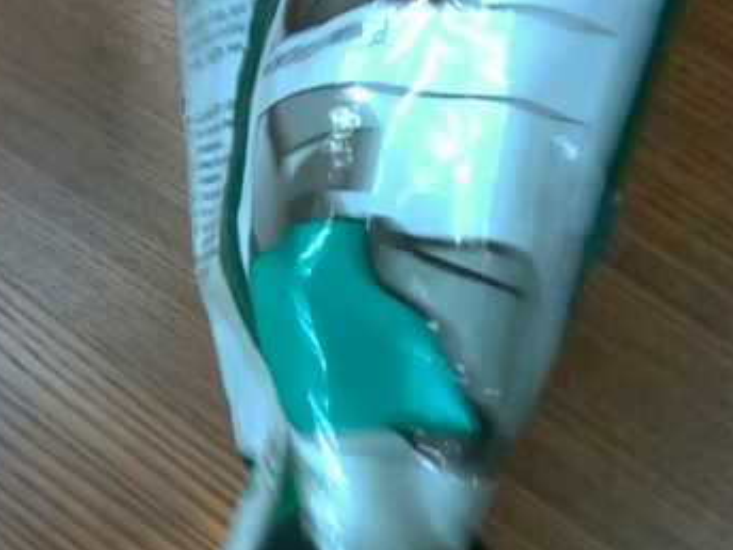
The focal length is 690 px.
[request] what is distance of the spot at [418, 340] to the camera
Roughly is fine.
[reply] Approx. 7 centimeters
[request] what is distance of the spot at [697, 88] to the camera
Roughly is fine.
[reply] Approx. 17 centimeters
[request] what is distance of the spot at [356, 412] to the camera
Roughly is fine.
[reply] Approx. 7 centimeters
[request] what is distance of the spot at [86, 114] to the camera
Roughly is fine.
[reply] Approx. 21 centimeters
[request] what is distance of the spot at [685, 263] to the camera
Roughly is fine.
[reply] Approx. 17 centimeters
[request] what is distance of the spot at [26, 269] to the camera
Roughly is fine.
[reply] Approx. 23 centimeters
